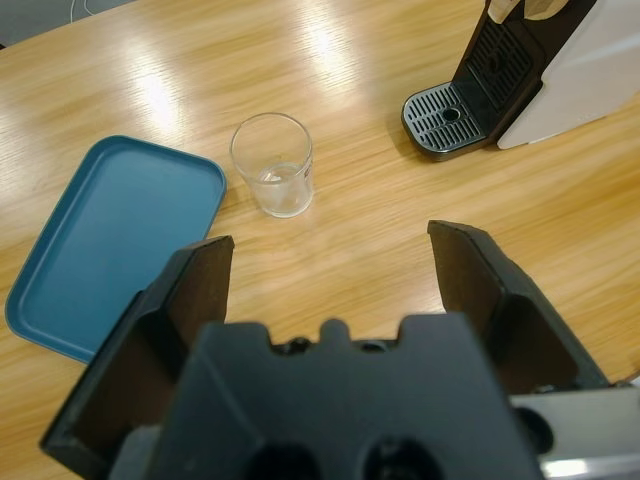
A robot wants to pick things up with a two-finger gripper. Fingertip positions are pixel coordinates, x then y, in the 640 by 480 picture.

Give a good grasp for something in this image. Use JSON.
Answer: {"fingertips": [[229, 170], [319, 147]]}

